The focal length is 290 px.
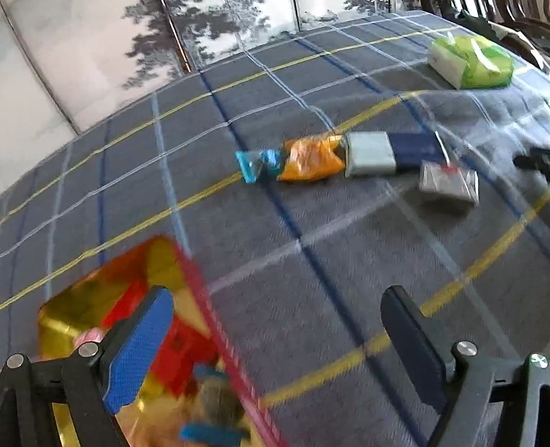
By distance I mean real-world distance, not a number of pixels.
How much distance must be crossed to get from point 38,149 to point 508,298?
4.316 feet

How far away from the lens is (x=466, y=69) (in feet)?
1.015

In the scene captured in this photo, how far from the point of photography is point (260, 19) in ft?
2.902

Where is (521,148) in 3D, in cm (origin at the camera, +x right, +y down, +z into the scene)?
(31.3, -9.0, 25.9)

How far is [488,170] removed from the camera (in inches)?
10.00

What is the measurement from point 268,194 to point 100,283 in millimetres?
190

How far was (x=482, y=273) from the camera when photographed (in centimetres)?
20.2

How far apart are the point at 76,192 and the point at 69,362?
1.348 feet

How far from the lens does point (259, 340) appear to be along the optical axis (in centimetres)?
21.6

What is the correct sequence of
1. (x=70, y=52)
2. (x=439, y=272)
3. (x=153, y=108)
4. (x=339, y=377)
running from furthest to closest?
(x=70, y=52) > (x=153, y=108) > (x=439, y=272) > (x=339, y=377)

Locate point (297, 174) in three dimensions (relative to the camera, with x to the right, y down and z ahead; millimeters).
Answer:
(23, -48, 283)

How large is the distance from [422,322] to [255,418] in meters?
0.121

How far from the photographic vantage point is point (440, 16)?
988 millimetres

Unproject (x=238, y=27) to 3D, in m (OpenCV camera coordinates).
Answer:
(-0.133, -0.707, 0.867)

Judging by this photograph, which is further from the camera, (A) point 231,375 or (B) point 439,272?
(B) point 439,272

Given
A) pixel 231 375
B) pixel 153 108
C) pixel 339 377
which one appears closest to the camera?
pixel 231 375

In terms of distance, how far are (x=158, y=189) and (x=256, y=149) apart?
5.13 inches

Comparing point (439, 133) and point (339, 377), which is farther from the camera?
point (439, 133)

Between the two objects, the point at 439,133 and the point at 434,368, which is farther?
the point at 439,133

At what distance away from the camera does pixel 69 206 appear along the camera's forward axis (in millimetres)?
359

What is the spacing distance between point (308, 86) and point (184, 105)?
20.4cm

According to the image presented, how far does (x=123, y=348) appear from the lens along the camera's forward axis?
7.2cm

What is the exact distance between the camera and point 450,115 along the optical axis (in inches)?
11.85
